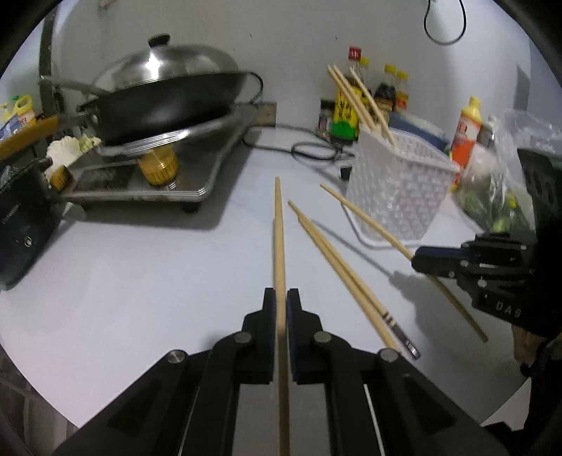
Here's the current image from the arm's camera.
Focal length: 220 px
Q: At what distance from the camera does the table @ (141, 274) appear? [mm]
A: 190 mm
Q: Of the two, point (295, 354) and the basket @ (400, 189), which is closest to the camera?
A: point (295, 354)
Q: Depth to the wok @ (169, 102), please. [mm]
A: 204 mm
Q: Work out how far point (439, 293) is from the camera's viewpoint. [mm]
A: 186 mm
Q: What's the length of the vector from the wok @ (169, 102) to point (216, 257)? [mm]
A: 204 mm
